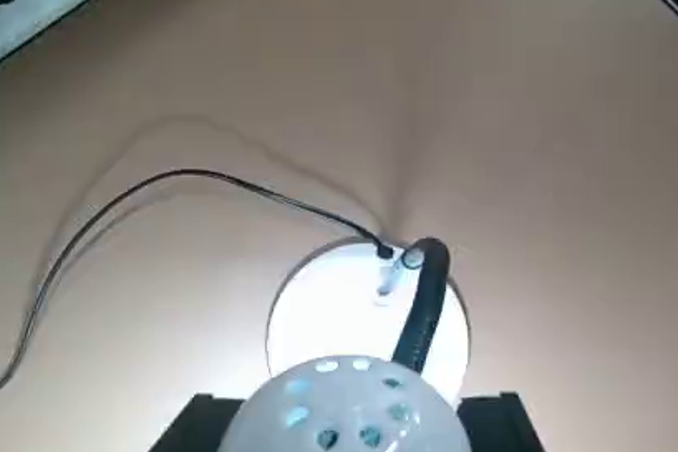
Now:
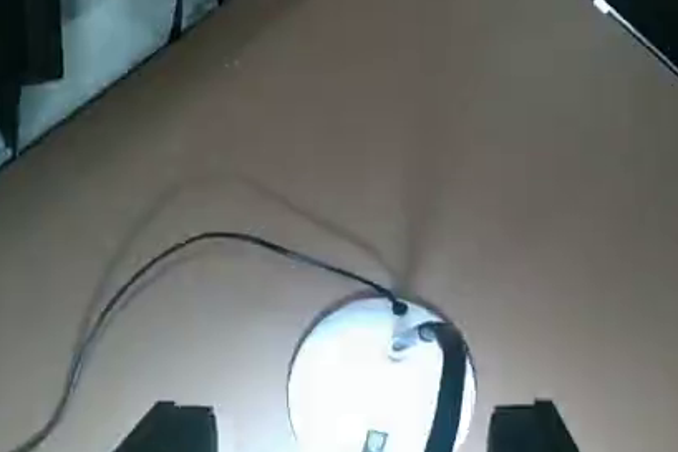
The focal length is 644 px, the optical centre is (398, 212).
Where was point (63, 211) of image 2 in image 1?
[19, 146]
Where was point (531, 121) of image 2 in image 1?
[526, 60]
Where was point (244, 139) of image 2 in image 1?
[218, 73]
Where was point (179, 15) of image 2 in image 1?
out of view
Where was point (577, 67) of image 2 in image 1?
[576, 3]
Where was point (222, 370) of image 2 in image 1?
[195, 319]
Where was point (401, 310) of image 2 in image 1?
[388, 254]
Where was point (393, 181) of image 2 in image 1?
[379, 120]
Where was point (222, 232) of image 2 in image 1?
[194, 172]
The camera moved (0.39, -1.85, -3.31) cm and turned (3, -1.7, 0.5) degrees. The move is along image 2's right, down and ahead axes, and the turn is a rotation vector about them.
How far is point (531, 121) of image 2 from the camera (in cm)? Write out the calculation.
Same point in image 1: (526, 60)
Lens distortion: small
Without the rotation = (526, 60) rotated by (-3, 1.7, -0.5) degrees = (543, 93)
Disparity in y = 93 - 121 = -28 px
Pixels from centre = 93 - 212 = -119 px
Depth = (focal length × move down - pixels from centre × move ahead) / disparity = (644 × (-1.85) - (-119) × (-3.31)) / (-28) = (-1191.4 - 393.89) / (-28) = -1585.29 / (-28) = 56.6 cm
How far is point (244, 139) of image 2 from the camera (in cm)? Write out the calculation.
Same point in image 1: (218, 73)
Lens distortion: small
Without the rotation = (218, 73) rotated by (-3, 1.7, -0.5) degrees = (239, 110)
Disparity in y = 110 - 139 = -29 px
Pixels from centre = 110 - 212 = -102 px
Depth = (focal length × move down - pixels from centre × move ahead) / disparity = (644 × (-1.85) - (-102) × (-3.31)) / (-29) = (-1191.4 - 337.62) / (-29) = -1529.02 / (-29) = 52.7 cm
